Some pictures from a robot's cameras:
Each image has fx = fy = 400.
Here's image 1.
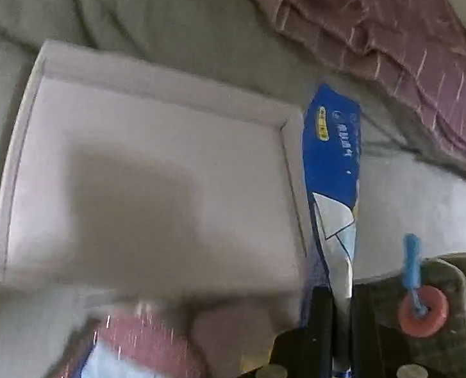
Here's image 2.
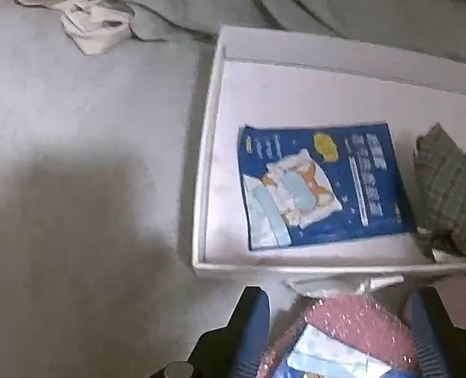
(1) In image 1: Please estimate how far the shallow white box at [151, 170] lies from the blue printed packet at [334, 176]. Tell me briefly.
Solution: 9.1 inches
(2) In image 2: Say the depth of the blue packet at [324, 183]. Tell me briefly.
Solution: Estimated at 11.3 inches.
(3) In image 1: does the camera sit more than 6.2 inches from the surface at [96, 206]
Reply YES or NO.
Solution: YES.
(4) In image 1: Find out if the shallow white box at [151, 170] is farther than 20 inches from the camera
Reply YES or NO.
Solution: NO.
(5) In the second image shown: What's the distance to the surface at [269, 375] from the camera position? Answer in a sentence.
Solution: The camera is 8.3 inches from the surface at [269, 375].
